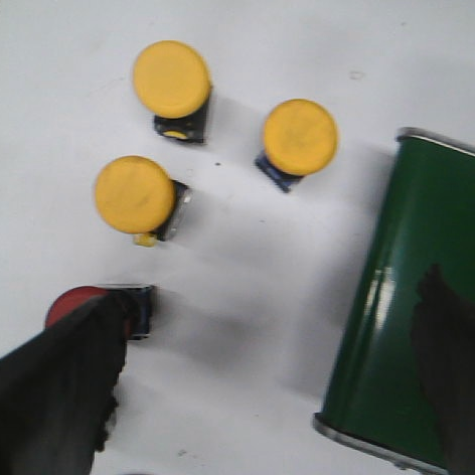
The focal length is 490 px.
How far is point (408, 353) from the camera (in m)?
0.24
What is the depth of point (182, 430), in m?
0.30
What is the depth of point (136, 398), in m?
0.30
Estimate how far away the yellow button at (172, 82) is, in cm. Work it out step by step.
True size ≈ 3.8 cm
Edges: (154, 44), (188, 113)
Size in the image = √((188 − 154)² + (113 − 44)²) = 77 px
Depth = focal length × true size / size in the image = 490 × 3.8 / 77 = 24.2 cm
